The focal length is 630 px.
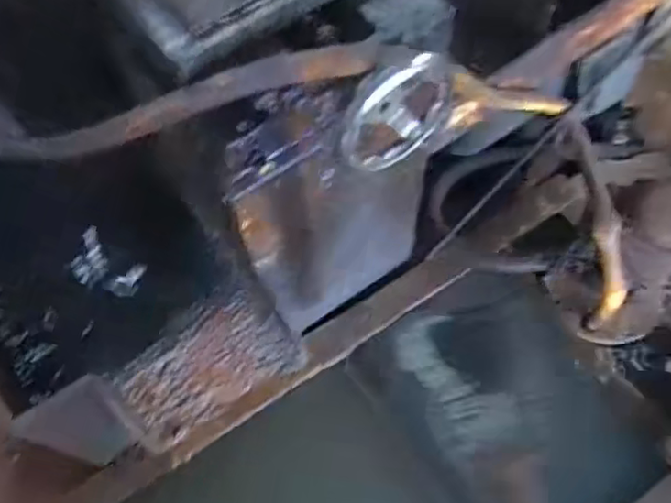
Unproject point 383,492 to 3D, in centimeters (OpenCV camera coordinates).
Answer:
(8.0, 40.0, 105.0)

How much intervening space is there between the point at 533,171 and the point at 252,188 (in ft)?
2.010

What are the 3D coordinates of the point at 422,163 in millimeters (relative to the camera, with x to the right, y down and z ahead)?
(107, -109, 784)

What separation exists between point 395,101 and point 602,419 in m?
0.621

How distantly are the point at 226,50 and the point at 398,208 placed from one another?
15.40 inches

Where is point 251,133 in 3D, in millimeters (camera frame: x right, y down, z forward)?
(-71, -100, 538)

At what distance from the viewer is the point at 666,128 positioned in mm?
1367

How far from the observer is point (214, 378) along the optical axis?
2.547 feet

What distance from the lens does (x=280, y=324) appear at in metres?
0.778

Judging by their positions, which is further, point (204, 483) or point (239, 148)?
point (204, 483)

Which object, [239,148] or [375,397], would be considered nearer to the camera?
[239,148]

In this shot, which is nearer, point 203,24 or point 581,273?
point 203,24

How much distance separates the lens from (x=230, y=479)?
3.598 feet

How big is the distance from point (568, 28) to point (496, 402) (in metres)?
0.468

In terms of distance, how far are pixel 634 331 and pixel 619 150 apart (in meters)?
0.471

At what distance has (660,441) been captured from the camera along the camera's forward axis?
881mm

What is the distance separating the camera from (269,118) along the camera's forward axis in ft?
1.743

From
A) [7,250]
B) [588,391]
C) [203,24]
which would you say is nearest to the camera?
[203,24]

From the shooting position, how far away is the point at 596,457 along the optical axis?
35.43 inches

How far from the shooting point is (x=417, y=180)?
31.80 inches

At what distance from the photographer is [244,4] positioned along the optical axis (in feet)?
1.704

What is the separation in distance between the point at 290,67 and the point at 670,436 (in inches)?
29.21

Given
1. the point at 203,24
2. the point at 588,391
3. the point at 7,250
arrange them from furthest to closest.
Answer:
the point at 7,250, the point at 588,391, the point at 203,24
